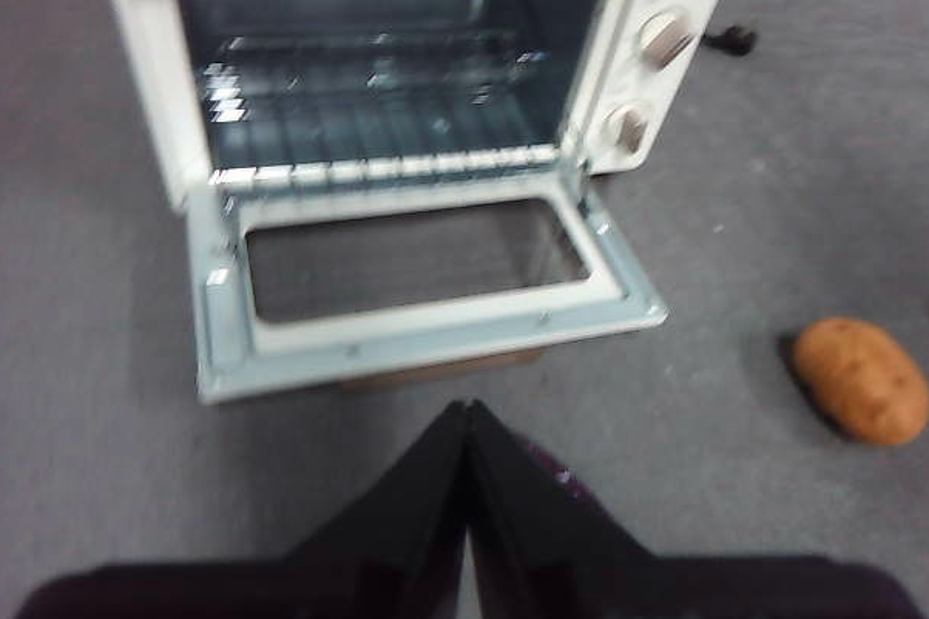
How much left-right adjustment before the fingers are lined up with the potato at x=863, y=378? Roughly is fine. Tell me briefly.
Probably 25 centimetres right.
What's the approach distance from the fingertips to the potato at x=863, y=378? Roughly is fine. Tell me briefly.
29 centimetres more.
